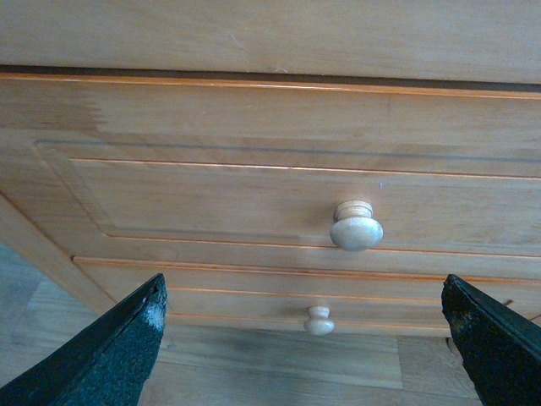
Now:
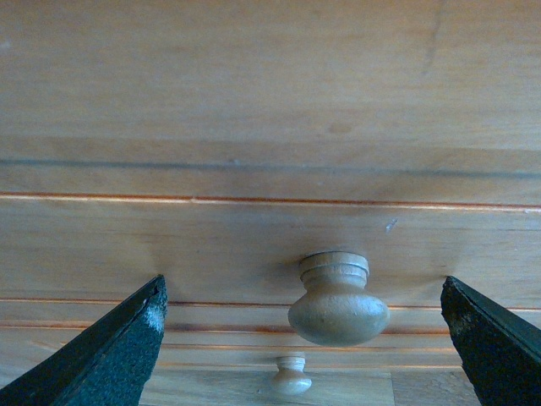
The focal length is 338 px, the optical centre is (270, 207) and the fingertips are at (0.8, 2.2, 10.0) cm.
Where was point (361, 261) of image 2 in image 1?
[368, 206]
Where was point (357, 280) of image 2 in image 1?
[366, 214]
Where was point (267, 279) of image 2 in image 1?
[318, 219]
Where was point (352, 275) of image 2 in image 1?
[363, 211]
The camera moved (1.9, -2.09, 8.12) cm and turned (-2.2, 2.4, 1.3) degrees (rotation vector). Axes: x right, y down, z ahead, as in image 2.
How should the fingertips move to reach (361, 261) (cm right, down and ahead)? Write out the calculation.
Same point in image 1: (368, 206)
Lens distortion: small
With the camera's turn undone = (368, 206) rotated by (2.2, -2.4, -1.3) degrees = (353, 191)
Shift in y = 191 - 261 = -70 px
Pixels from centre = 191 - 207 = -16 px
Depth = (focal length · move down - pixels from centre · move ahead) / shift = (338 · (-2.09) - (-16) · 8.12) / (-70) = (-706.42 - (-129.92)) / (-70) = -576.5 / (-70) = 8.2 cm
Right of the camera = (x - centre x) · depth / focal length = (361 - 270) · 8.2 / 338 = 2.2 cm
Down from the camera = (y - centre y) · depth / focal length = (261 - 207) · 8.2 / 338 = 1.3 cm
Offset = (right, down, depth) - fingertips = (2.2, 1.3, 8.2) - (0.8, 2.2, 10.0) = (1.4, -0.9, -1.8) cm
Between the fingers? maybe
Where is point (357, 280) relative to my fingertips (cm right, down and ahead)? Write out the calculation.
Same point in image 1: (366, 214)
Lens distortion: small
With the camera's turn undone = (366, 214) rotated by (2.2, -2.4, -1.3) degrees = (351, 199)
Shift in y = 199 - 280 = -81 px
Pixels from centre = 199 - 207 = -8 px
Depth = (focal length · move down - pixels from centre · move ahead) / shift = (338 · (-2.09) - (-8) · 8.12) / (-81) = (-706.42 - (-64.96)) / (-81) = -641.46 / (-81) = 7.9 cm
Right of the camera = (x - centre x) · depth / focal length = (357 - 270) · 7.9 / 338 = 2.0 cm
Down from the camera = (y - centre y) · depth / focal length = (280 - 207) · 7.9 / 338 = 1.7 cm
Offset = (right, down, depth) - fingertips = (2.0, 1.7, 7.9) - (0.8, 2.2, 10.0) = (1.2, -0.5, -2.1) cm
Between the fingers? maybe
